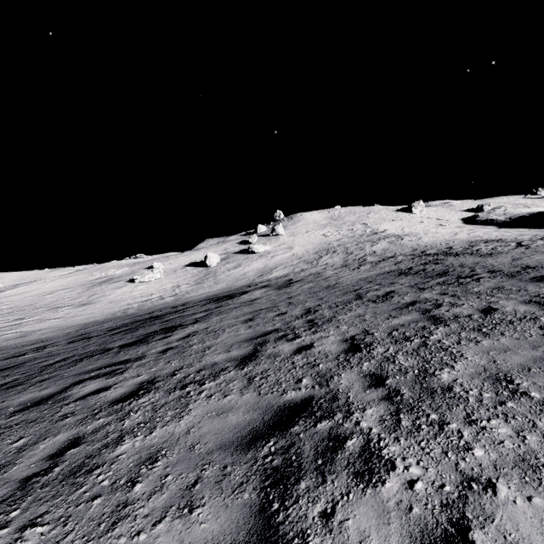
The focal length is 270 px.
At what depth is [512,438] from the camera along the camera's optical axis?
2.36 m

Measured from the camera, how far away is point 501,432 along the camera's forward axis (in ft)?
8.04

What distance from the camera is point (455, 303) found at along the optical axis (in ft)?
22.8

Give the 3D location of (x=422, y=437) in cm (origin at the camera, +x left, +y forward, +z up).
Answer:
(-142, 255, -155)

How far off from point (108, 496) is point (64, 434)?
6.24 feet

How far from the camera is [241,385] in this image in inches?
172

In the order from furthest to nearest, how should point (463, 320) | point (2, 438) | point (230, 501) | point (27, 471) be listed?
point (463, 320) → point (2, 438) → point (27, 471) → point (230, 501)

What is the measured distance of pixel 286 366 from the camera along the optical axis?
15.8 feet

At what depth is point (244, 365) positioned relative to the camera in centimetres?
528

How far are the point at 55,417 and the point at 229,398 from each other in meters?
2.97

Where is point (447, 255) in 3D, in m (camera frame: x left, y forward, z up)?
(-12.11, 18.77, 1.14)

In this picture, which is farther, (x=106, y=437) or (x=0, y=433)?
(x=0, y=433)

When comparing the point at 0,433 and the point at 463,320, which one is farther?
the point at 463,320

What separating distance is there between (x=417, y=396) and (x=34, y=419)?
589 centimetres

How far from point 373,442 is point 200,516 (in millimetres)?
1628

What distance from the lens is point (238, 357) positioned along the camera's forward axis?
580cm

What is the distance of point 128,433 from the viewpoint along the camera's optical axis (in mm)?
3557

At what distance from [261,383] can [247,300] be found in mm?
11379

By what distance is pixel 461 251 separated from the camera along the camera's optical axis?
781 inches

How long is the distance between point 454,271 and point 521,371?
9969 millimetres

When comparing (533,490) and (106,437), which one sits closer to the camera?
(533,490)

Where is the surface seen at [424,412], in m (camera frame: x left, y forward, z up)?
(-1.63, 2.90, -1.50)

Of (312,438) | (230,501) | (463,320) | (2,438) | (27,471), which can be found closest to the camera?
(230,501)
